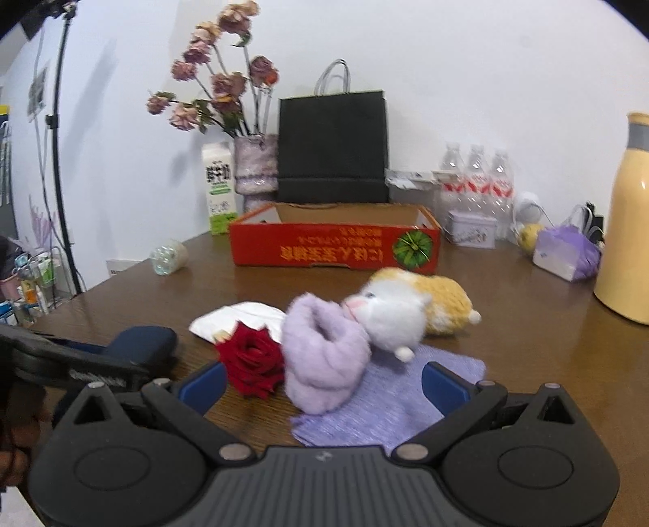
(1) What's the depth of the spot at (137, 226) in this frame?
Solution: 1004 millimeters
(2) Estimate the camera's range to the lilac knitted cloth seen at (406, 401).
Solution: 199 millimeters
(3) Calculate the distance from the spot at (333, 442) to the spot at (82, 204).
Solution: 1575 millimeters
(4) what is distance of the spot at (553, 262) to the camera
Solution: 429 millimeters
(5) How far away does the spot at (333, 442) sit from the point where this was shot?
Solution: 167 millimeters
